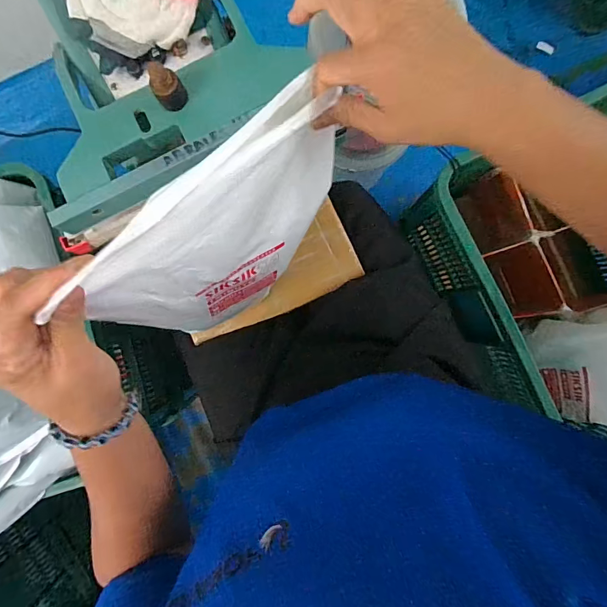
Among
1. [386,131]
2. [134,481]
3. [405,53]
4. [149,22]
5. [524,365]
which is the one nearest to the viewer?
[405,53]

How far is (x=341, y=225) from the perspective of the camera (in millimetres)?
588

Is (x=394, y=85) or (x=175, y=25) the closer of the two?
(x=394, y=85)

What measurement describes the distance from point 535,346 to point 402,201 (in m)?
0.401

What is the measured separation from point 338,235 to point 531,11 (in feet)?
4.142

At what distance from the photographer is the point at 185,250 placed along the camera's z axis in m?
0.270

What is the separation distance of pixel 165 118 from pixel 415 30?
0.289 m

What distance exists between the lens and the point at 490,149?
25.4 centimetres

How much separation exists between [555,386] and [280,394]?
0.530m

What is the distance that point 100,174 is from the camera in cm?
40.8

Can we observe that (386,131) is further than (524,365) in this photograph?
No

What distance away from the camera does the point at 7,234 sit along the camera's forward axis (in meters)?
0.540

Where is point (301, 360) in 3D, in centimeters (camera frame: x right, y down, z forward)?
(-0.3, 7.9, 52.6)

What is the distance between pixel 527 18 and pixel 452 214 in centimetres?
115.2

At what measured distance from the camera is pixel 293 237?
36.4cm

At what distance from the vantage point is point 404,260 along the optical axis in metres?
0.582

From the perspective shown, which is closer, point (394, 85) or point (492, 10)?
point (394, 85)

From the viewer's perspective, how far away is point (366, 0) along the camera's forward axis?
22.7 centimetres

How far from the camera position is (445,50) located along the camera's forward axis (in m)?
0.231

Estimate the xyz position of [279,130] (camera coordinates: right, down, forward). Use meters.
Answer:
(-0.016, -0.114, 0.250)

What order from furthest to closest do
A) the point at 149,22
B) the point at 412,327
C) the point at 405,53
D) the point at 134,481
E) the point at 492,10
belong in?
the point at 492,10
the point at 412,327
the point at 149,22
the point at 134,481
the point at 405,53

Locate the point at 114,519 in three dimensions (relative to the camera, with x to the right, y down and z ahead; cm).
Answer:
(-15.2, 17.4, 30.8)

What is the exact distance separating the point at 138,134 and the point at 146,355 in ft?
1.532
